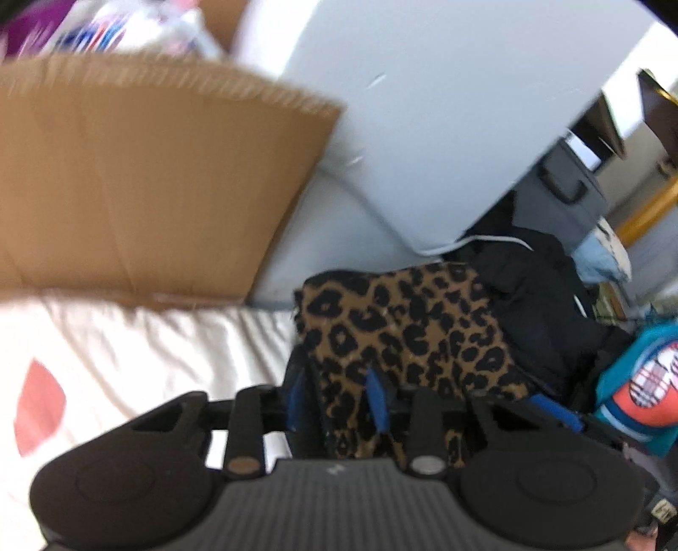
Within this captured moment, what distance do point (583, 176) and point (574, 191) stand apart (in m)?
0.040

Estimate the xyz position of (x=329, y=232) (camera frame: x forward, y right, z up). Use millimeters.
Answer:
(270, -7, 53)

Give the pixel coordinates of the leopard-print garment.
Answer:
(406, 331)

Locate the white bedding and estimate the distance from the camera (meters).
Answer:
(126,360), 0.183 meters

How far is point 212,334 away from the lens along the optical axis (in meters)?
0.218

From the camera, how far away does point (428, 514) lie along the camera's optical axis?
0.044 m

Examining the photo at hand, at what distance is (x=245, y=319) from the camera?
0.813 ft

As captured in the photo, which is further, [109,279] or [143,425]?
[109,279]

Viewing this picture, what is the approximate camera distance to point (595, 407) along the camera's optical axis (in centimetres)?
23.0

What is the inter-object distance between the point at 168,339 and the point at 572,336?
18.20 inches

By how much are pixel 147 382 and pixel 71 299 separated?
3.96 inches

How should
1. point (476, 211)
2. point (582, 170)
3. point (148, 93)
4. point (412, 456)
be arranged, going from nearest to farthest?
point (412, 456), point (148, 93), point (476, 211), point (582, 170)

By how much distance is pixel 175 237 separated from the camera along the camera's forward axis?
0.638 ft

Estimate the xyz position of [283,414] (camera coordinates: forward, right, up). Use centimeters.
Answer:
(9.0, -1.6, -3.7)

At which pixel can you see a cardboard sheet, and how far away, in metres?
(148, 183), 0.151 metres

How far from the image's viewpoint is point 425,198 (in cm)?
25.9

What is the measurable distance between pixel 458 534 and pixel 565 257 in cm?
58.6

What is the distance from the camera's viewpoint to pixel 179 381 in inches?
7.47

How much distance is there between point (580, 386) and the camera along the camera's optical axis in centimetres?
27.2
